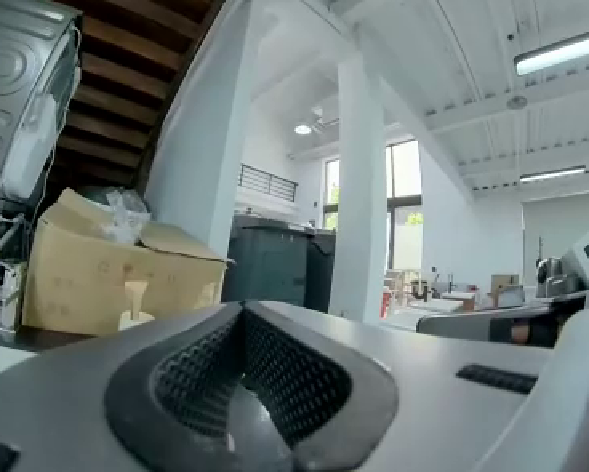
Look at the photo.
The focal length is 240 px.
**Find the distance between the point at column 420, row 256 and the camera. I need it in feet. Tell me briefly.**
From the lens, the point at column 420, row 256 is about 16.9 ft away.

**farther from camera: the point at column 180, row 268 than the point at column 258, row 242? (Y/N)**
N

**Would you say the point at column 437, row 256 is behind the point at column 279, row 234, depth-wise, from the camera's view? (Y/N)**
Y

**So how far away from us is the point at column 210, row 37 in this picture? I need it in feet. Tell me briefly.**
The point at column 210, row 37 sits 4.3 ft from the camera.

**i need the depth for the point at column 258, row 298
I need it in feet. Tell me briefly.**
The camera is separated from the point at column 258, row 298 by 4.1 ft.

